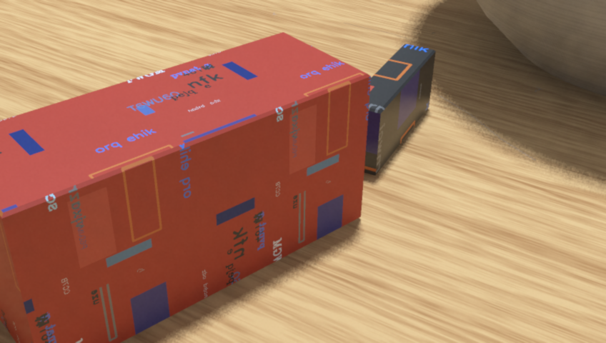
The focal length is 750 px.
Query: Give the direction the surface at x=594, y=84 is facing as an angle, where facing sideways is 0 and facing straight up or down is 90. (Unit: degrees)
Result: ~46°
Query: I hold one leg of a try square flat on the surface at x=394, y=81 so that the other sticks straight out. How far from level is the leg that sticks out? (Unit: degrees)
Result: ~90°
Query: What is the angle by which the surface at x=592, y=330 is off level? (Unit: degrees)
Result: ~0°
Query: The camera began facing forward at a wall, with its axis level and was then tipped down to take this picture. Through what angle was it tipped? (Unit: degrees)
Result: ~33°
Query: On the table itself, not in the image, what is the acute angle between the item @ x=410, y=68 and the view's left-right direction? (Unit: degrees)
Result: ~63°
